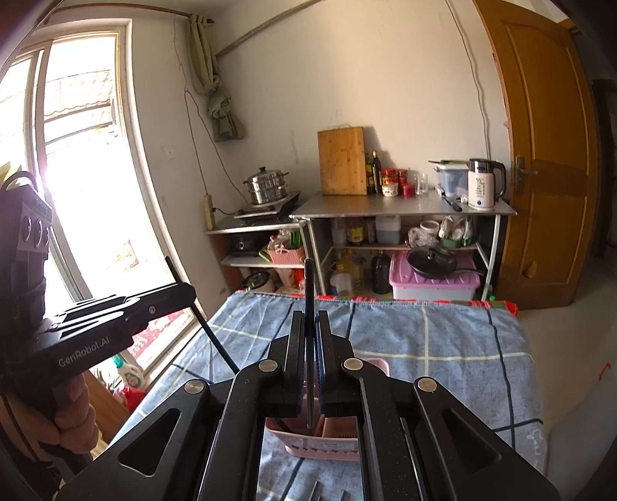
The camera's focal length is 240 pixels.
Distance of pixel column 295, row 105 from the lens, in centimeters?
Its depth is about 137.8cm.

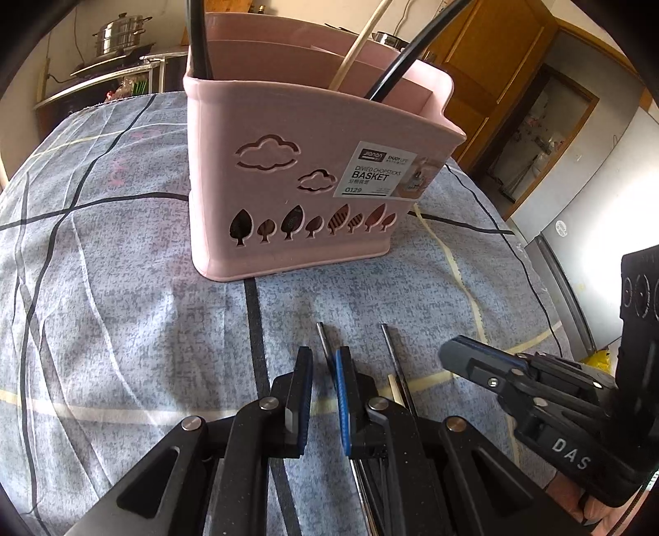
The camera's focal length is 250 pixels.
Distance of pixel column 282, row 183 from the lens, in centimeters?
Its depth is about 10.4cm.

